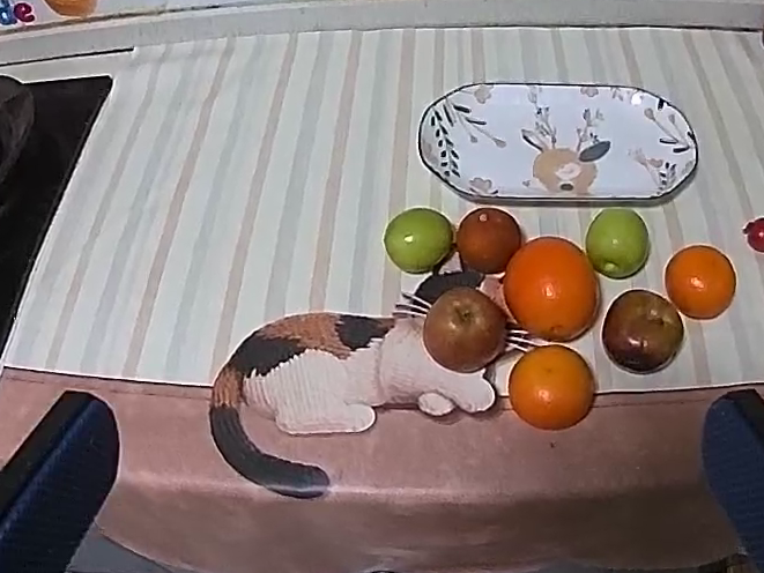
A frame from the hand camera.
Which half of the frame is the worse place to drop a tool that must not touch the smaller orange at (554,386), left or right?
right
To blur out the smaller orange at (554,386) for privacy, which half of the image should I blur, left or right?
right
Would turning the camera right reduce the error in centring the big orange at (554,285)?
yes
